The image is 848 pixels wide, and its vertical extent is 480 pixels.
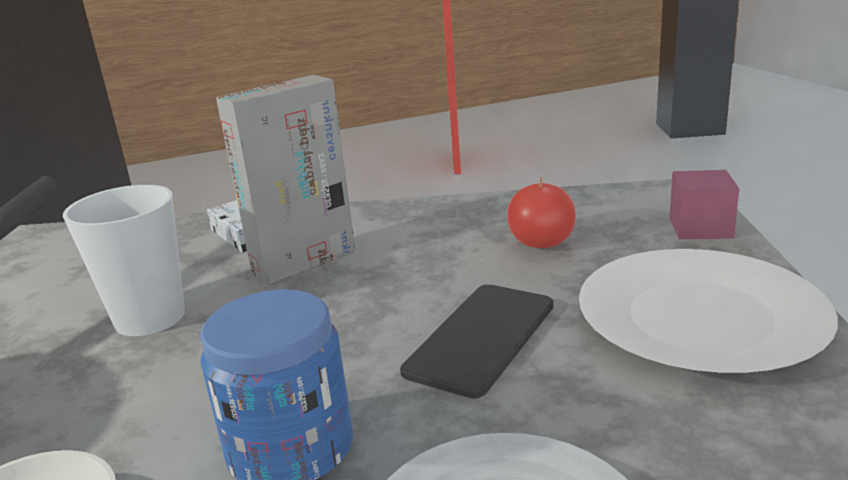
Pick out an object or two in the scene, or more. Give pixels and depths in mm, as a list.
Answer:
- jar (277, 386): 431 mm
- box (288, 175): 703 mm

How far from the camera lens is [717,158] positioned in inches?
132.92

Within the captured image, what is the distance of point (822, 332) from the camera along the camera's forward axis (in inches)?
21.74

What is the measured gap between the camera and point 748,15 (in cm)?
478.9

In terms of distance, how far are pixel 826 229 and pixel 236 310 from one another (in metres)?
2.67

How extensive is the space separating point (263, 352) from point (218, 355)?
0.092 feet

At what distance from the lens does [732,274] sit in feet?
2.14

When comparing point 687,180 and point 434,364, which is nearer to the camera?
point 434,364

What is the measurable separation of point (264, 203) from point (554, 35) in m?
4.12

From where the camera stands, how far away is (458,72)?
173.40 inches

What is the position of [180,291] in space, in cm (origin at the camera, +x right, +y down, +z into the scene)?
(-22.3, 4.7, 67.3)

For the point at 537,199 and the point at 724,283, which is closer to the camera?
the point at 724,283

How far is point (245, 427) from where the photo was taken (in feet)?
1.46

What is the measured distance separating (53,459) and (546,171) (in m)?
3.06

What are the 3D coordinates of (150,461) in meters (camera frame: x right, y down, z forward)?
(-0.187, 0.151, 0.504)

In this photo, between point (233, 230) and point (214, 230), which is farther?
point (214, 230)

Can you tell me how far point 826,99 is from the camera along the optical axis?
4070 mm

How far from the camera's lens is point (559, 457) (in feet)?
1.50
